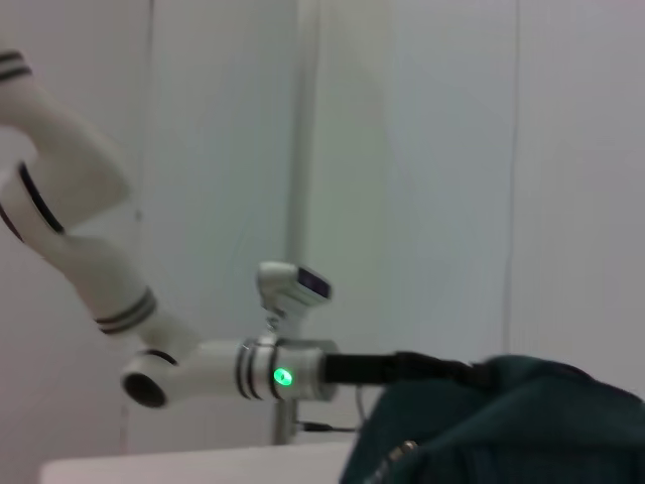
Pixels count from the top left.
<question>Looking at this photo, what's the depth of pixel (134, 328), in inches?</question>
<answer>22.1 in</answer>
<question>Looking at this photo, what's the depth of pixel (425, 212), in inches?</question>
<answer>41.4 in</answer>
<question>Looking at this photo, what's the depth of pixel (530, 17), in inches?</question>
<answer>33.4 in</answer>
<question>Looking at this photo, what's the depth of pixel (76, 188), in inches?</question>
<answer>20.3 in</answer>
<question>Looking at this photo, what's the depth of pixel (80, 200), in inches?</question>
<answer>20.5 in</answer>
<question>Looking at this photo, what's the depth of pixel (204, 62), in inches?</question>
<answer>58.6 in</answer>
